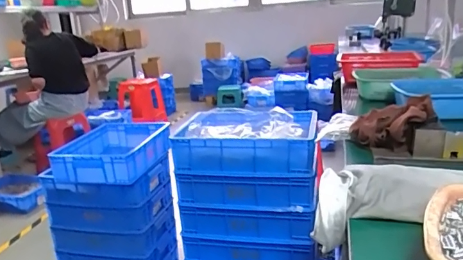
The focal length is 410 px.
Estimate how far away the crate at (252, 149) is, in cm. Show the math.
Opposite edges: (169, 139), (315, 143)
Actual size ≈ 45.3 cm
Size in pixels = √((315 - 169)² + (143 - 139)²) = 146 px
Distance = focal length × actual size / size in pixels = 410 × 45.3 / 146 = 127.2 cm
